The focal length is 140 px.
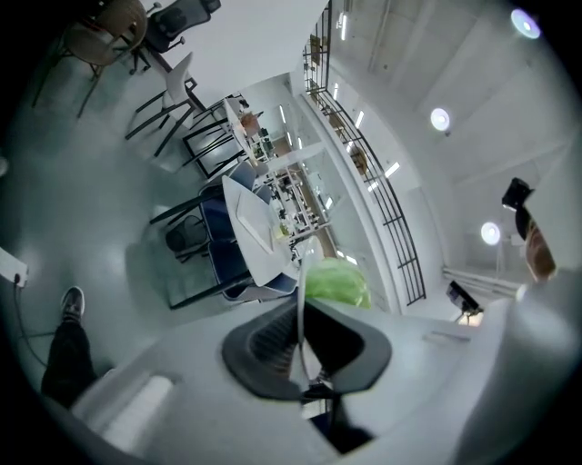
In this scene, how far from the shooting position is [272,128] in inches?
196.09

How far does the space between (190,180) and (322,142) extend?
3594 millimetres

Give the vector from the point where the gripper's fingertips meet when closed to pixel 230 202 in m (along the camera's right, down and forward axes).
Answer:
(-0.357, -0.206, 0.565)

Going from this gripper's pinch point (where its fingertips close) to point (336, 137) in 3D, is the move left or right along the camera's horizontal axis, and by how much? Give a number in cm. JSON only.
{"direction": "right", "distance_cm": 112.8}

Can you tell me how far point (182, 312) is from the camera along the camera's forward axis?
749 mm

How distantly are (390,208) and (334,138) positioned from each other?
8.514 ft

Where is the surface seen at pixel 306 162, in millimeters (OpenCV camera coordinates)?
(356, -2470, 4543)

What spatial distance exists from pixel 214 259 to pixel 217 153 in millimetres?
2489

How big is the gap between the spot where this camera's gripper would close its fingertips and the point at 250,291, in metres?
0.722

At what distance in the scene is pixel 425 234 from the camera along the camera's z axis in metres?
3.319

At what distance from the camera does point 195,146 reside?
5.234 feet

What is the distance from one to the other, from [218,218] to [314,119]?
452.7 cm

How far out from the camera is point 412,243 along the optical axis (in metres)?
3.331

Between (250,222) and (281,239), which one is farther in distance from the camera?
(281,239)

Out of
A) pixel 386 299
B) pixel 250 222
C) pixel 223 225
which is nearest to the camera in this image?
pixel 250 222

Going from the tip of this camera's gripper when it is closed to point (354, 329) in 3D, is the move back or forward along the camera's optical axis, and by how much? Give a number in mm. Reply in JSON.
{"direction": "back", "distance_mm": 52}

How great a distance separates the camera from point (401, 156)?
3473mm

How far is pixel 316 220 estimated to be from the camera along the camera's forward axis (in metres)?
3.683

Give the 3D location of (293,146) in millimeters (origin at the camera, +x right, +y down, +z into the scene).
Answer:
(-146, -3493, 5093)

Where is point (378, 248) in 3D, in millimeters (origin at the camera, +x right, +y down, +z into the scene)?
(2156, 441, 3295)

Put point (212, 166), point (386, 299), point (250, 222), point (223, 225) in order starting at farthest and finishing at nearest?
1. point (386, 299)
2. point (212, 166)
3. point (223, 225)
4. point (250, 222)

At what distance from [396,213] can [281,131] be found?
546.3cm

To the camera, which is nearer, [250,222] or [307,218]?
[250,222]

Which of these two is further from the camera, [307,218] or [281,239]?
[307,218]

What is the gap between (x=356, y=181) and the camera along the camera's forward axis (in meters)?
3.344

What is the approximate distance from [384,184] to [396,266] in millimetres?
2345

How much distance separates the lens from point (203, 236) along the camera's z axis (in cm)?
102.0
